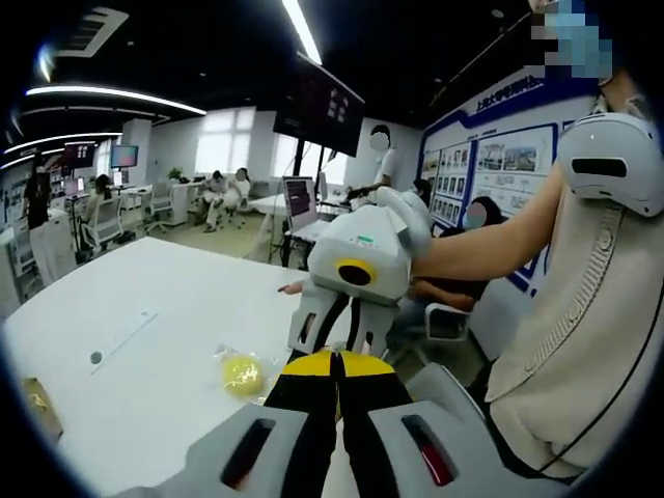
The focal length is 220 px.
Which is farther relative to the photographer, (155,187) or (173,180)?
(173,180)

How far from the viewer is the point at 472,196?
2.033 m

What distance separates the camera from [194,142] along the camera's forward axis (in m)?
4.400

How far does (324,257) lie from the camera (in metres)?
0.146

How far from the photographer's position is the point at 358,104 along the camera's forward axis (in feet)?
3.299

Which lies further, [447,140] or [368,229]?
[447,140]

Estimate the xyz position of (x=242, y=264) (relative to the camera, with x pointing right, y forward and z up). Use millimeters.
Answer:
(-373, 818, -60)

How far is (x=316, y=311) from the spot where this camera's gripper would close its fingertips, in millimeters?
52

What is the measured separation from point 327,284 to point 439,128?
405.6 centimetres

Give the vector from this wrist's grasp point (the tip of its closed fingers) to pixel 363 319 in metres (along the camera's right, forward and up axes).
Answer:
(0.025, 0.048, -0.007)

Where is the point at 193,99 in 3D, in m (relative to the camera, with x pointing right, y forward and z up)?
(-3.298, 3.372, 3.462)

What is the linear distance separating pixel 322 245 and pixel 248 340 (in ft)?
1.397

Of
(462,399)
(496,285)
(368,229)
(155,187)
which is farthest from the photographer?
(155,187)

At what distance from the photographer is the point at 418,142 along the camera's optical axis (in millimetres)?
4235

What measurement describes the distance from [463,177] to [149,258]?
2970 millimetres

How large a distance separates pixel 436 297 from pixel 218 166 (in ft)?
17.948

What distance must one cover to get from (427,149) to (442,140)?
0.755 meters

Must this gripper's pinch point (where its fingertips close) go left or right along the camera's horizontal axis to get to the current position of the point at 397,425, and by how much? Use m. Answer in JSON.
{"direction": "right", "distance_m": 0.019}

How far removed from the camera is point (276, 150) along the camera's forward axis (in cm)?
456.8

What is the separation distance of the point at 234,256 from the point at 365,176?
3.252 m

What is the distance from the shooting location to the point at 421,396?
26.1 cm

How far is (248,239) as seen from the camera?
3360 millimetres

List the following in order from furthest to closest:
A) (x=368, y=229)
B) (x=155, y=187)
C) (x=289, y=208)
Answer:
(x=155, y=187)
(x=289, y=208)
(x=368, y=229)

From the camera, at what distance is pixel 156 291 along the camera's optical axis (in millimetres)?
518

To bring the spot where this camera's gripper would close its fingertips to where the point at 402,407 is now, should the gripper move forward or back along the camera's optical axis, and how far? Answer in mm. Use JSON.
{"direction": "back", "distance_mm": 72}

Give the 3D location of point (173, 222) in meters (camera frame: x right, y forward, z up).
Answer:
(-3.037, 3.274, 0.494)

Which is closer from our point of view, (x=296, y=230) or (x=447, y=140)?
(x=296, y=230)
